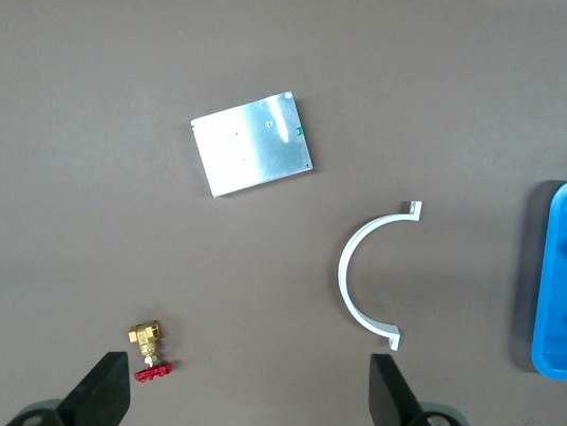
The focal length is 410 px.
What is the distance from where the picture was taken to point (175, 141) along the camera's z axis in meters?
0.545

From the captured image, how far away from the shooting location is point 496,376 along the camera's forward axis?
1.870 ft

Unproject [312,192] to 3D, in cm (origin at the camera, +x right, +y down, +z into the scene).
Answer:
(3.8, -2.7, 55.0)

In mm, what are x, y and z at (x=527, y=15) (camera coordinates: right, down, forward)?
(311, -252, 529)

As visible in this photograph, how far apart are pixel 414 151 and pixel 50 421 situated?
51.7 centimetres

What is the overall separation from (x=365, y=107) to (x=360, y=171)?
0.275ft

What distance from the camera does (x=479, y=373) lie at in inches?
22.44

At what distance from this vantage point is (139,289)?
1.850 ft

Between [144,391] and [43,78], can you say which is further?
[144,391]

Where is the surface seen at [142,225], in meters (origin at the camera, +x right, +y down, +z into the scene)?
(-0.194, 0.017, 0.556)

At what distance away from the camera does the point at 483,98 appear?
0.538 metres

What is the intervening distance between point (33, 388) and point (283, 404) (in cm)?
36.5

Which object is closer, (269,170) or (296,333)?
(269,170)

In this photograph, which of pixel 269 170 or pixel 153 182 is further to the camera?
pixel 153 182

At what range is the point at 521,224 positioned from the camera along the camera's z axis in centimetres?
55.1

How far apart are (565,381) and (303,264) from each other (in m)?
0.401

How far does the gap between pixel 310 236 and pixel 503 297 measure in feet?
0.907

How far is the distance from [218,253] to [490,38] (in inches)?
17.81

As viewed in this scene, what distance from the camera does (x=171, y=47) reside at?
1.756 feet

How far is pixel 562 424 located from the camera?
1.888 feet

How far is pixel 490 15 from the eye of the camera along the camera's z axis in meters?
0.529
